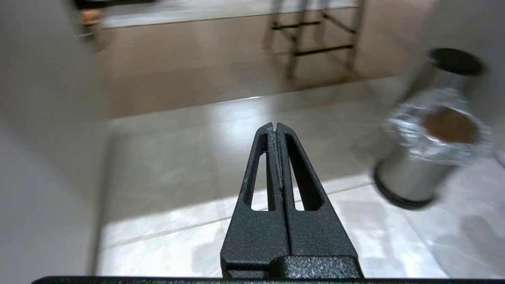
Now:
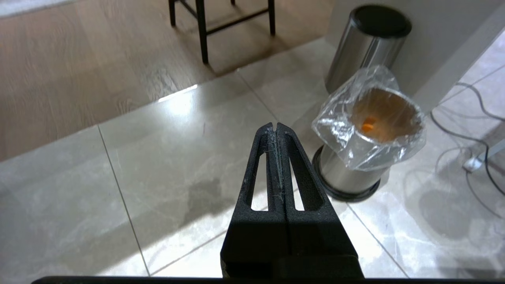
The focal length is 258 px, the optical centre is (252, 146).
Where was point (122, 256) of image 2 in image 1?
[205, 199]
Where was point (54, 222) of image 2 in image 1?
[158, 164]
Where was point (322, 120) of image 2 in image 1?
[391, 119]
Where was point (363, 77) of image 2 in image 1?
[435, 94]
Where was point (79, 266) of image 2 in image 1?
[172, 198]
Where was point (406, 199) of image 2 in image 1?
[462, 219]
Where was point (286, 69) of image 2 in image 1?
[358, 95]
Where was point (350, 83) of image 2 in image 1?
[423, 96]
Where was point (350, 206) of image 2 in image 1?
[403, 211]
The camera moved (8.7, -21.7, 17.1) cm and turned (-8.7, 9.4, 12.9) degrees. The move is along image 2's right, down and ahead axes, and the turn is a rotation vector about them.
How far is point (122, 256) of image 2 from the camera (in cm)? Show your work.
Same point in image 1: (205, 199)
Lens distortion: small
Without the rotation = (205, 199) rotated by (8.7, -9.4, -12.9) degrees = (171, 175)
Shift in y = 175 - 256 = -81 px
Pixels from centre = 175 - 146 = 29 px
Depth = (focal length * move down - pixels from centre * move ahead) / shift = (258 * (-21.7) - 29 * 17.1) / (-81) = (-5598.6 - 495.9) / (-81) = -6094.5 / (-81) = 75.2 cm
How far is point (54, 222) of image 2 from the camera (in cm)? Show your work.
Same point in image 1: (158, 164)
Lens distortion: small
Without the rotation = (158, 164) rotated by (8.7, -9.4, -12.9) degrees = (110, 152)
Shift in y = 152 - 222 = -70 px
Pixels from centre = 152 - 146 = 6 px
Depth = (focal length * move down - pixels from centre * move ahead) / shift = (258 * (-21.7) - 6 * 17.1) / (-70) = (-5598.6 - 102.6) / (-70) = -5701.2 / (-70) = 81.4 cm
